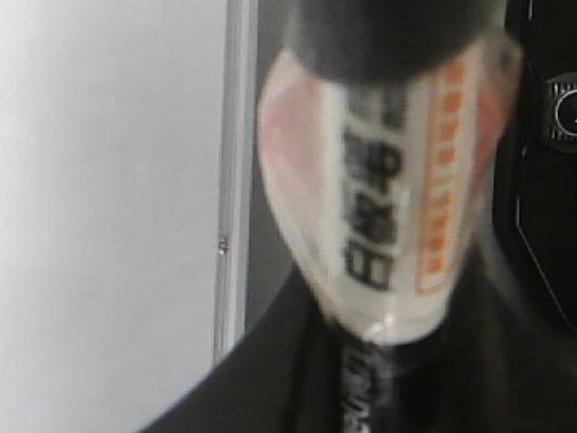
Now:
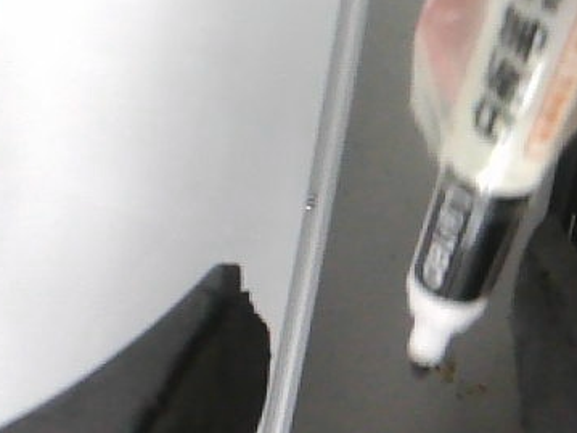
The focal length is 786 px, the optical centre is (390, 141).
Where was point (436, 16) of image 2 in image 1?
moved
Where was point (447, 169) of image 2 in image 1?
moved
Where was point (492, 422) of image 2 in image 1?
hidden
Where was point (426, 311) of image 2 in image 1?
moved
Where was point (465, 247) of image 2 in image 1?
moved
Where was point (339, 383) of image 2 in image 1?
hidden
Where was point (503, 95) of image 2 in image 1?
moved
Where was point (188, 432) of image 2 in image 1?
on the gripper
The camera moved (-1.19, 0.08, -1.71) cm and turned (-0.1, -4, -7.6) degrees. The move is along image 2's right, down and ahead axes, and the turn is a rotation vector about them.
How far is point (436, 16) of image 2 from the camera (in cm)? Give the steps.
Same point in image 1: it moved, so can't triangulate
Depth by eye ≈ 12.7 cm
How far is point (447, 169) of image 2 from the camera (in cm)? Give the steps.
Same point in image 1: it moved, so can't triangulate
Depth by eye ≈ 13.6 cm
